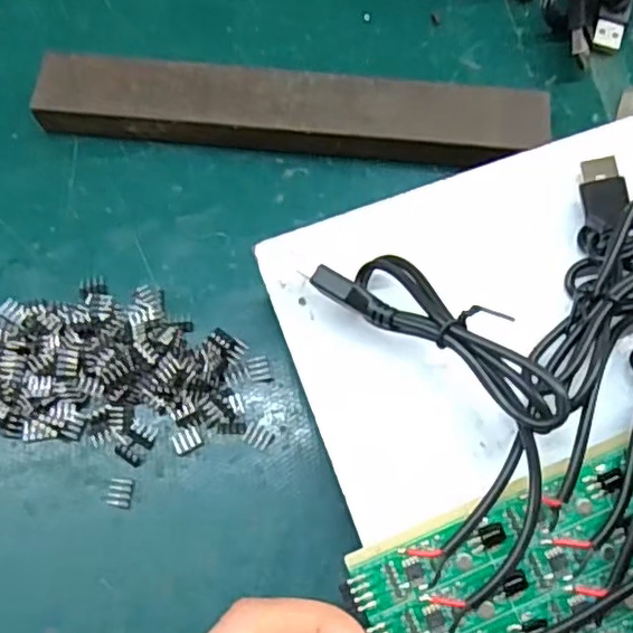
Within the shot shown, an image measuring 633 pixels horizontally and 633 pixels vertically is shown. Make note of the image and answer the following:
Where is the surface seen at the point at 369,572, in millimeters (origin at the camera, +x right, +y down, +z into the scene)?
(15, 71, 187)

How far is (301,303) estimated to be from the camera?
227 mm

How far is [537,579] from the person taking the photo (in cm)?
18.5

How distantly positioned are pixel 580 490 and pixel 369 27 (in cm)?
22.5

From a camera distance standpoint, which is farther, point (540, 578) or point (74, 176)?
point (74, 176)

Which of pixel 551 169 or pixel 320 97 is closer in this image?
pixel 551 169

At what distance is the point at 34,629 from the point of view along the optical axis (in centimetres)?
22.3

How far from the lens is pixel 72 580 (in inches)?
9.01

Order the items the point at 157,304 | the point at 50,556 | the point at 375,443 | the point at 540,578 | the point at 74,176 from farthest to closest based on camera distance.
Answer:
1. the point at 74,176
2. the point at 157,304
3. the point at 50,556
4. the point at 375,443
5. the point at 540,578

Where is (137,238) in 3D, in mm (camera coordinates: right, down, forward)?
(-72, -31, 277)

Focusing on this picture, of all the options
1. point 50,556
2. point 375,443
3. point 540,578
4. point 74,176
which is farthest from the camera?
point 74,176

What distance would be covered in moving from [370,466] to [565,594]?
0.212ft

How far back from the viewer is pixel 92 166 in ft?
0.951

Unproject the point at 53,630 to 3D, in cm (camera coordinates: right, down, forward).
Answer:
(-8.6, 10.3, 22.3)

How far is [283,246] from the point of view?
0.769ft

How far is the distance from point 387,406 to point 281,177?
4.62 inches

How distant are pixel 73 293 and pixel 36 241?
0.030m

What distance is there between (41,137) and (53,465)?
0.142 meters

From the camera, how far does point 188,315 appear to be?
0.262m

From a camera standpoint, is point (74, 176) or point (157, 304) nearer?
point (157, 304)

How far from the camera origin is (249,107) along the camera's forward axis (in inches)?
10.97

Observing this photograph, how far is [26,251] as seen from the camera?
0.275m

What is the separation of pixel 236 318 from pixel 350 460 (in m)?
0.081
